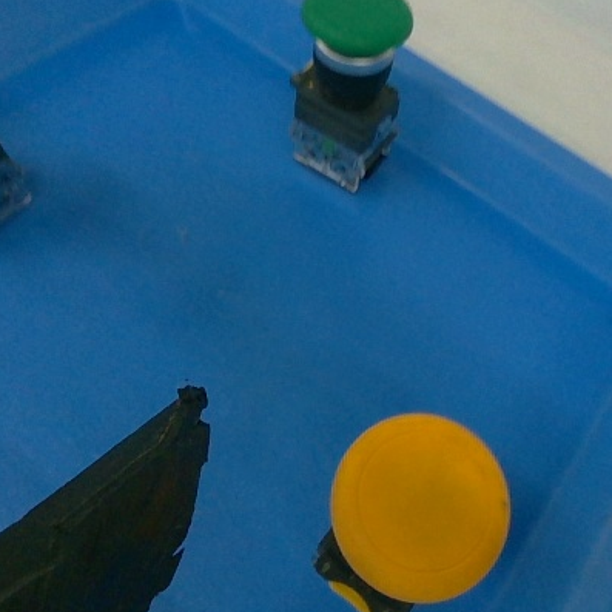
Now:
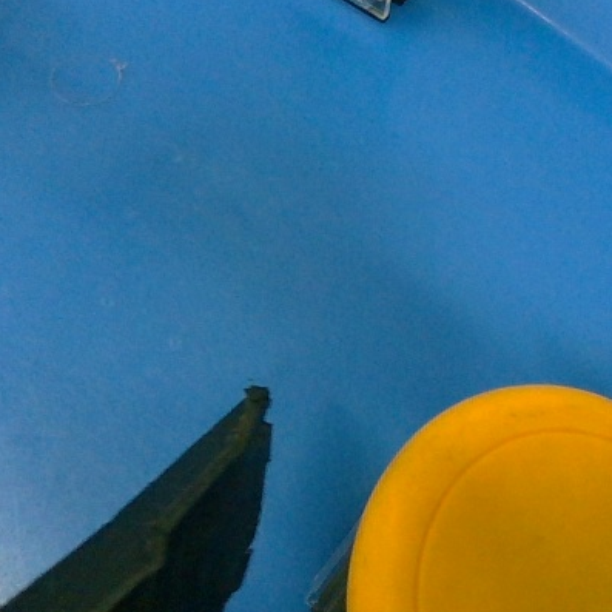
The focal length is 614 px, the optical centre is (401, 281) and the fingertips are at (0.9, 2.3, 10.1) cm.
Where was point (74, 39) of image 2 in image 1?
[155, 217]
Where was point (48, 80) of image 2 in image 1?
[138, 244]
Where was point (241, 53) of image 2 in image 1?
[262, 220]
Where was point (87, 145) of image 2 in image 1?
[163, 286]
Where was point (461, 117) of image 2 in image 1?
[408, 253]
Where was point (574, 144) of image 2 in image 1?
[485, 266]
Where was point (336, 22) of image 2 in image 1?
[324, 195]
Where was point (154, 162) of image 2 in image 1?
[206, 294]
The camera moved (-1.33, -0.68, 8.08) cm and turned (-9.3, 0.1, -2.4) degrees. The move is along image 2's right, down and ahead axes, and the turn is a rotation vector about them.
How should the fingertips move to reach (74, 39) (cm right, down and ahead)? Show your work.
Match in image 1: (155, 217)
Lens distortion: small
Without the rotation = (155, 217) rotated by (9.3, -0.1, 2.4) degrees = (151, 103)
Parallax in x = 151 - 74 = 77 px
Pixels from centre = 151 - 401 = -250 px
Depth = (focal length × move right - pixels from centre × move ahead) / parallax = (614 × (-1.33) - (-250) × 8.08) / 77 = (-816.62 - (-2020)) / 77 = 1203.38 / 77 = 15.6 cm
Right of the camera ≈ -8.4 cm
Down from the camera ≈ -6.3 cm
Offset = (right, down, depth) - fingertips = (-8.4, -6.3, 15.6) - (0.9, 2.3, 10.1) = (-9.3, -8.6, 5.5) cm
Between the fingers? no
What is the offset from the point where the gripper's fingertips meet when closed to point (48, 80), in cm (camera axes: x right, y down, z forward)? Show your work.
Match in image 1: (138, 244)
Lens distortion: small
Without the rotation = (138, 244) rotated by (9.3, -0.1, 2.4) degrees = (134, 131)
Parallax in x = 134 - 48 = 86 px
Pixels from centre = 134 - 401 = -267 px
Depth = (focal length × move right - pixels from centre × move ahead) / parallax = (614 × (-1.33) - (-267) × 8.08) / 86 = (-816.62 - (-2157.36)) / 86 = 1340.74 / 86 = 15.6 cm
Right of the camera ≈ -9.1 cm
Down from the camera ≈ -5.2 cm
Offset = (right, down, depth) - fingertips = (-9.1, -5.2, 15.6) - (0.9, 2.3, 10.1) = (-10.0, -7.5, 5.5) cm
Between the fingers? no
